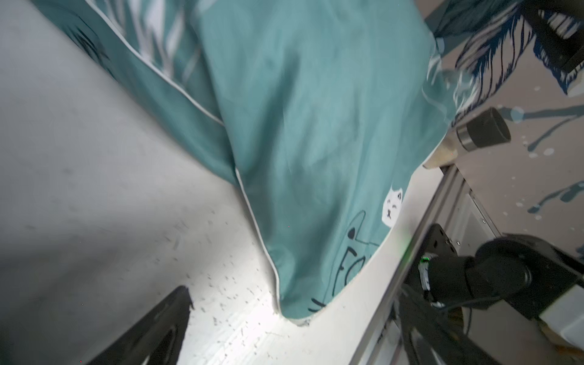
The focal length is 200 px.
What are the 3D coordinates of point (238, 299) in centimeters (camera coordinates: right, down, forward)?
(-4.8, 10.5, 19.0)

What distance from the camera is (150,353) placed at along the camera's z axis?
7.1 cm

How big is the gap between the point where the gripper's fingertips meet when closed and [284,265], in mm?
107

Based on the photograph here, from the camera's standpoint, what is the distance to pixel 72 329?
13.5 centimetres

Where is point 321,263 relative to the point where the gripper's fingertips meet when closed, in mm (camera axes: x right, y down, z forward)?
(27, 20, 86)

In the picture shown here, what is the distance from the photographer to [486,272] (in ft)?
0.760

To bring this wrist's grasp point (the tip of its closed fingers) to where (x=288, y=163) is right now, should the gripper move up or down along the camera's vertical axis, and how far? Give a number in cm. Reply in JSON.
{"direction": "up", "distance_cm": 6.1}

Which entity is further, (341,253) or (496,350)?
(496,350)

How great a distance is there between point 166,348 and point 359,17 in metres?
0.224

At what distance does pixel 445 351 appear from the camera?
0.215 ft

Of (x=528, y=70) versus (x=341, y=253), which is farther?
(x=528, y=70)

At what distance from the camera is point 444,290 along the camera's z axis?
278 mm

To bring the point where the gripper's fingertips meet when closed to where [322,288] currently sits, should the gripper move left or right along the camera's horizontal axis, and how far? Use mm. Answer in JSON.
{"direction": "right", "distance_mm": 29}

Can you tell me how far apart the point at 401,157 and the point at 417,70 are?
8.3 cm

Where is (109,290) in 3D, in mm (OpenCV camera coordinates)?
(-133, 76, 150)

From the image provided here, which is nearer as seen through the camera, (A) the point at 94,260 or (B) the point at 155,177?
(A) the point at 94,260

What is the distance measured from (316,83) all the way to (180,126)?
11.5cm

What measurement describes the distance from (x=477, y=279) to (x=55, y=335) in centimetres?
39.2

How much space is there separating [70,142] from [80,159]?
0.049 feet

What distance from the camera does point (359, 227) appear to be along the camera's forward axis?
19.4cm

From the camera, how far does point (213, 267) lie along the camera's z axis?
18.7cm

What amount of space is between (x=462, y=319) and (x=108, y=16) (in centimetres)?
54.3

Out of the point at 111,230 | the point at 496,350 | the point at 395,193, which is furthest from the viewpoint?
the point at 496,350

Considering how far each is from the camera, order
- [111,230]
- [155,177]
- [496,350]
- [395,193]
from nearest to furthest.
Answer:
[111,230]
[155,177]
[395,193]
[496,350]

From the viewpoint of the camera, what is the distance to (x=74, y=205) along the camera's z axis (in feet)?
0.507

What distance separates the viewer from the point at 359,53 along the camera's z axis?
0.520ft

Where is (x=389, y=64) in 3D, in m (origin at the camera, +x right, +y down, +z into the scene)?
(0.087, -0.095, 0.180)
